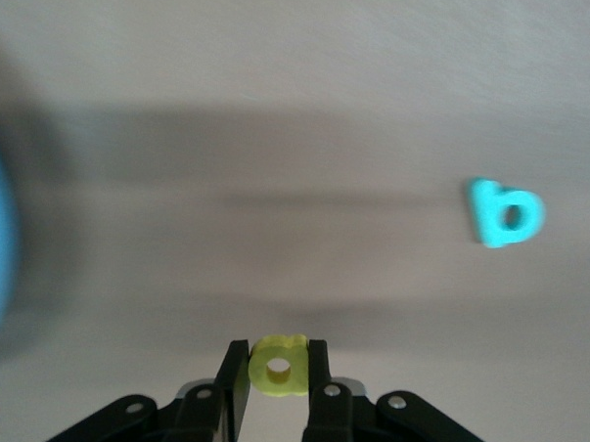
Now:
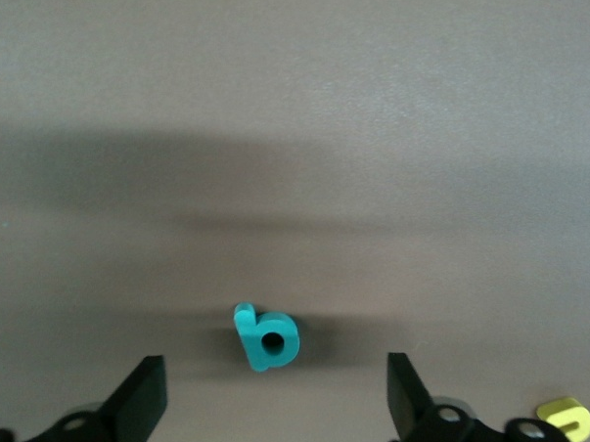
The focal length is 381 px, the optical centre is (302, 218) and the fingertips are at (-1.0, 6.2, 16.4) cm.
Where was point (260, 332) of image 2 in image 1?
[504, 204]
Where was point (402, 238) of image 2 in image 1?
out of view
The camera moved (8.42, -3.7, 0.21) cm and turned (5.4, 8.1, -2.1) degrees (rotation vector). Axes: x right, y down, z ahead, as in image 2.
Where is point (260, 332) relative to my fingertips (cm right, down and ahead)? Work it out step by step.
Match in image 1: (504, 204)
Lens distortion: small
With the camera's turn undone = (504, 204) rotated by (-5.4, -8.1, 2.1) degrees = (439, 246)
Shift in x = 439 − 260 = 179 px
Pixels from centre = 439 − 302 = 137 px
Depth = (focal length × move right − pixels from centre × move ahead) ÷ shift = (381 × 8.42 − 137 × 0.21) ÷ 179 = (3208.02 − 28.77) ÷ 179 = 3179.25 ÷ 179 = 17.8 cm
Right of the camera = (x − centre x) × depth ÷ focal length = (260 − 302) × 17.8 ÷ 381 = -2.0 cm
Down from the camera = (y − centre y) × depth ÷ focal length = (332 − 218) × 17.8 ÷ 381 = 5.3 cm
From the fingertips = (right, down, depth) − fingertips = (-2.0, 5.3, 17.8) − (-1.0, 6.2, 16.4) = (-1.0, -0.9, 1.4) cm
Would the fingertips close on that exact spot? maybe
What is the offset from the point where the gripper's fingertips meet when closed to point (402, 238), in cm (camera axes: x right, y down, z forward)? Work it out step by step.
Match in image 1: out of view, so can't triangulate
Depth by eye ≈ 17.0 cm
Right of the camera = (x − centre x) × depth ÷ focal length = (402 − 302) × 17.0 ÷ 381 = 4.5 cm
Down from the camera = (y − centre y) × depth ÷ focal length = (238 − 218) × 17.0 ÷ 381 = 0.9 cm
From the fingertips = (right, down, depth) − fingertips = (4.5, 0.9, 17.0) − (-1.0, 6.2, 16.4) = (5.5, -5.3, 0.6) cm
Would the fingertips close on that exact spot? no
